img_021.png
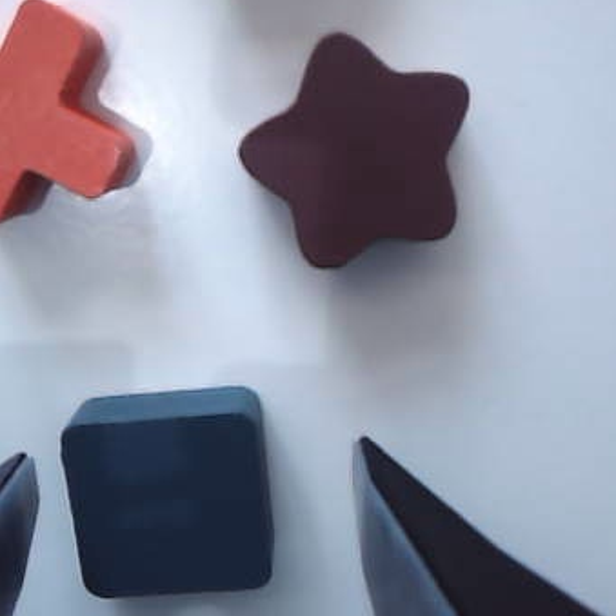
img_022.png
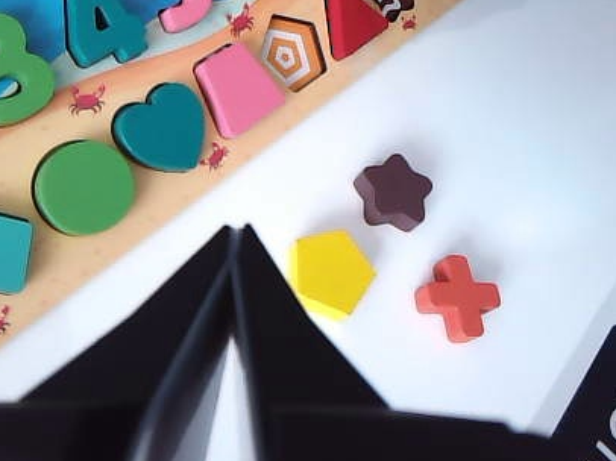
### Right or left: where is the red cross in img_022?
Right

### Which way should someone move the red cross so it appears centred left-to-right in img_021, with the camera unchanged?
Right

